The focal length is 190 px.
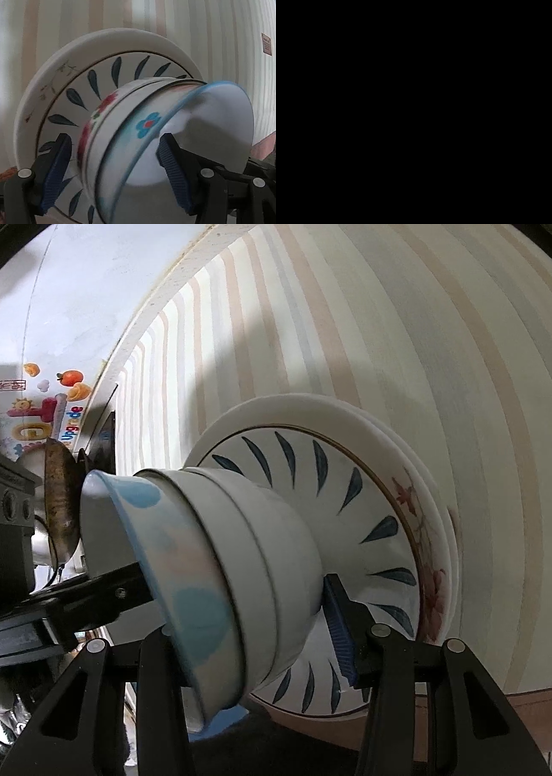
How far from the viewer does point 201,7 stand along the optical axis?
23.9 centimetres

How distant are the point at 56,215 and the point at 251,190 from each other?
0.510ft

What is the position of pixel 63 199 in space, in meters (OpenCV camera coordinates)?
(-0.063, 0.080, 0.144)

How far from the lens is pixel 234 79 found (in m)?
0.310

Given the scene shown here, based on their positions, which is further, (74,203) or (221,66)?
(221,66)

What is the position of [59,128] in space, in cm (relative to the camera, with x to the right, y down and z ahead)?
(-5.8, 1.4, 13.1)

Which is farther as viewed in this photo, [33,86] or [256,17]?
[256,17]

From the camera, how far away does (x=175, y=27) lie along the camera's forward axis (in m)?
0.221

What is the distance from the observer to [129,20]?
0.188 meters

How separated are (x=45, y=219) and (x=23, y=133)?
0.141 meters

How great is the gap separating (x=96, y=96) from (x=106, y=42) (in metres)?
0.042

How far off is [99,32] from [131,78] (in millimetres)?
46

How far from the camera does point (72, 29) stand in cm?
16.3

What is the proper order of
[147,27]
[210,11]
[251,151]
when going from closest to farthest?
[147,27]
[210,11]
[251,151]

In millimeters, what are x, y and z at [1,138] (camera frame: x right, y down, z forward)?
(-132, 31, 146)

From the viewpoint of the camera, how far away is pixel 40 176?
0.239 feet

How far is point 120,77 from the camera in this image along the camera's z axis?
0.485 ft

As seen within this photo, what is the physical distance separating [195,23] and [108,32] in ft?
0.540

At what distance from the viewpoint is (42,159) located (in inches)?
3.33

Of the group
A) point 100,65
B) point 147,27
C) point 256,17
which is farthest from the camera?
point 256,17

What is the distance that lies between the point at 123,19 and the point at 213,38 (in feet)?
0.514

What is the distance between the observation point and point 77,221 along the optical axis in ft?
0.499
